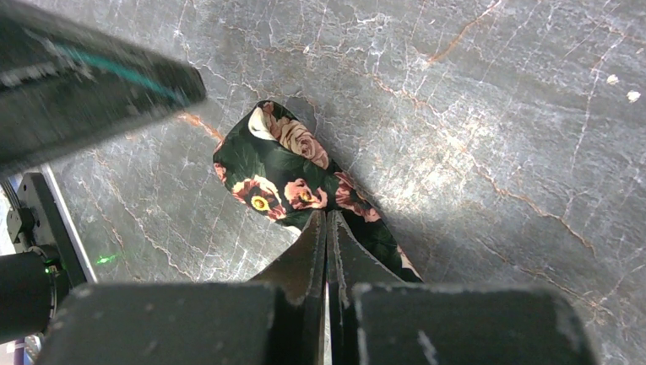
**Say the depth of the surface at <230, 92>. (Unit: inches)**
~7.6 in

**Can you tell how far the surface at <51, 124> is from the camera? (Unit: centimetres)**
~10.6 cm

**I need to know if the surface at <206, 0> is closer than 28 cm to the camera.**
yes

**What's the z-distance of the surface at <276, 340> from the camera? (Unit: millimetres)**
~36 mm

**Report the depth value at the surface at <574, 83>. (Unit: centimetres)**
~11.0 cm

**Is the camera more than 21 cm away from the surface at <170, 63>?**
no

